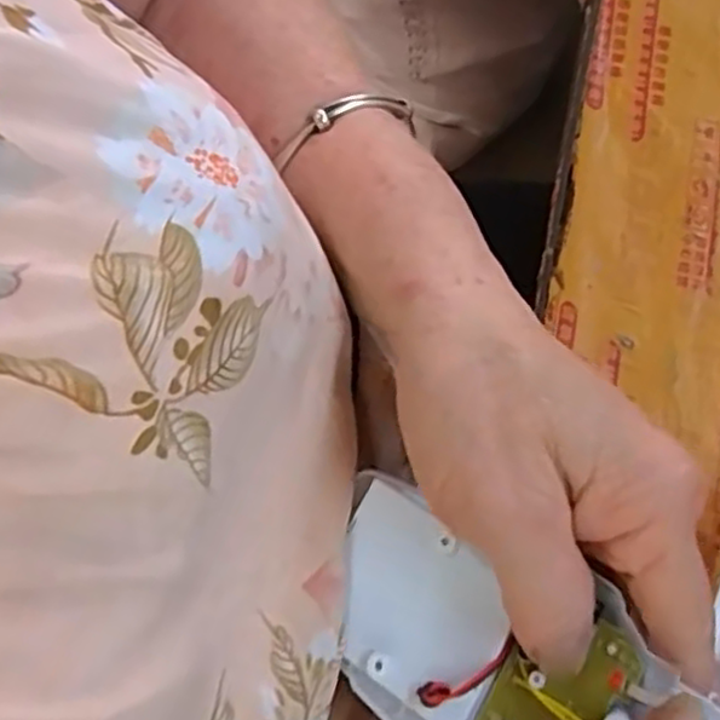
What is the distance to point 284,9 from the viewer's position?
273mm

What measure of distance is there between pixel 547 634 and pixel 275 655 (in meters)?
0.075

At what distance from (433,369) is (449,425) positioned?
15 mm

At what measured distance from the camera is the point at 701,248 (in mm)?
306

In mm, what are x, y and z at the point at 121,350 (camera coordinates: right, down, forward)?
(-47, -3, 171)

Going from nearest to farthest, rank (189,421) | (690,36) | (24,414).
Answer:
(24,414) → (189,421) → (690,36)

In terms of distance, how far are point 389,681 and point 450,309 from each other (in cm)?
10.5

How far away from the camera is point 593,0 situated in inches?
13.13

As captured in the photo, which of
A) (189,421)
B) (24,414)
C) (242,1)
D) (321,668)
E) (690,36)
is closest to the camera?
(24,414)

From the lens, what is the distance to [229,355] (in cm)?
19.9

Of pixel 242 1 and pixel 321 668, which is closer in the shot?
pixel 321 668

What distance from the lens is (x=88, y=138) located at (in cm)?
17.1

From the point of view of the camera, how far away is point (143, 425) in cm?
17.8

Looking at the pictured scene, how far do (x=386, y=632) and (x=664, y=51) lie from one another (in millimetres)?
263

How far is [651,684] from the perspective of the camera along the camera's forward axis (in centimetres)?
22.6

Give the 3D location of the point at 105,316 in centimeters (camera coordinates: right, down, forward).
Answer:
(-4.9, -1.0, 16.8)

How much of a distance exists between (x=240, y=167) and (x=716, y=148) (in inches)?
8.60

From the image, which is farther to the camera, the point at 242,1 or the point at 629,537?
the point at 242,1

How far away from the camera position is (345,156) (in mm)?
245

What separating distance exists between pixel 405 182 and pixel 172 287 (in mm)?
86

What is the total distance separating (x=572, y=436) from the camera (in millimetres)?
200

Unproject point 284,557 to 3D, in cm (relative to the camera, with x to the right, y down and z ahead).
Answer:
(-2.0, 5.4, 24.4)
